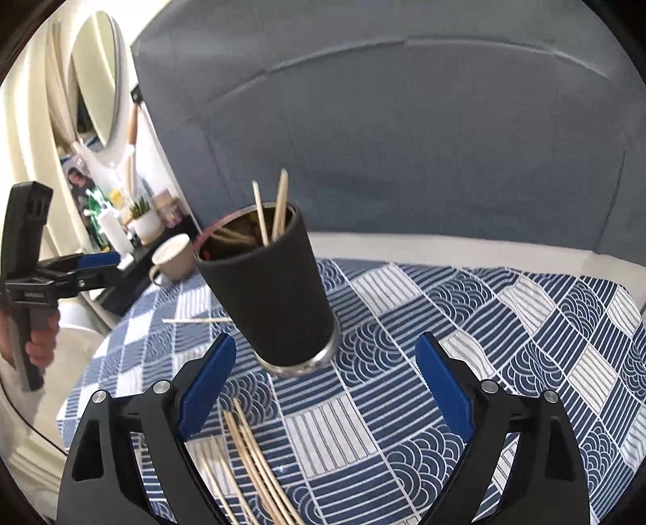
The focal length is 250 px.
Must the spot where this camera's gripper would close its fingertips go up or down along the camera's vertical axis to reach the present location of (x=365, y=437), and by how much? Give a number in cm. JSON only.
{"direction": "down", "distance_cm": 12.3}

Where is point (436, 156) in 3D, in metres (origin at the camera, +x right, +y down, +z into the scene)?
(0.159, -0.157, 0.295)

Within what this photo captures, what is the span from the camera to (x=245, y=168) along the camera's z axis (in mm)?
439

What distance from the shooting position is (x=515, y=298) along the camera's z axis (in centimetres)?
25.1

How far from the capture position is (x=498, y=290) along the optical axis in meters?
0.27

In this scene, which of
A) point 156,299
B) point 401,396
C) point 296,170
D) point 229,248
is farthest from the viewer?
point 156,299

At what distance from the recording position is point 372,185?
0.37 m

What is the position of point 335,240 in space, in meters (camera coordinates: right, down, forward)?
(0.024, -0.054, 0.465)

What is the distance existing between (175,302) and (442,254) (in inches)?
19.42

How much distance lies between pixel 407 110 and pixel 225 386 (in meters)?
0.43

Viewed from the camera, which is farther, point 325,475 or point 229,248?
point 229,248

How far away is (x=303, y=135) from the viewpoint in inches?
13.85

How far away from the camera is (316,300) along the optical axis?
24.2 cm

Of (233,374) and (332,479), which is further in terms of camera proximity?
(233,374)

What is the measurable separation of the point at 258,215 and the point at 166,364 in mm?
277

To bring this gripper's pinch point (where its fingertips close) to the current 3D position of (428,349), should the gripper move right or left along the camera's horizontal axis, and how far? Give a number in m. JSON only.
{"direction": "right", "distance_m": 0.044}

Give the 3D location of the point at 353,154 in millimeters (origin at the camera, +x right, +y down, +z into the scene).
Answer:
(47, -171, 346)

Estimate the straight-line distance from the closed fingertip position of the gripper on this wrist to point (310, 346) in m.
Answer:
0.14

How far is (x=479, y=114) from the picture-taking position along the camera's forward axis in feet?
0.74

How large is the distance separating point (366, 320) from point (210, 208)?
1.552ft

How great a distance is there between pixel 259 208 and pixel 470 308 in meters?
0.27

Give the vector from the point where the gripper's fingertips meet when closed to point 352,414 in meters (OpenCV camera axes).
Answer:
(0.028, 0.107, 0.087)

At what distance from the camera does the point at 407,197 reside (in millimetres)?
360

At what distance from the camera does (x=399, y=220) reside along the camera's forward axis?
0.39 m

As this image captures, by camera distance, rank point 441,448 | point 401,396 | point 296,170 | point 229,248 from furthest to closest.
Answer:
point 296,170 > point 229,248 > point 401,396 > point 441,448

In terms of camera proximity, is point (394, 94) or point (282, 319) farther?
point (394, 94)

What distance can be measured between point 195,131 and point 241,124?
0.444 ft
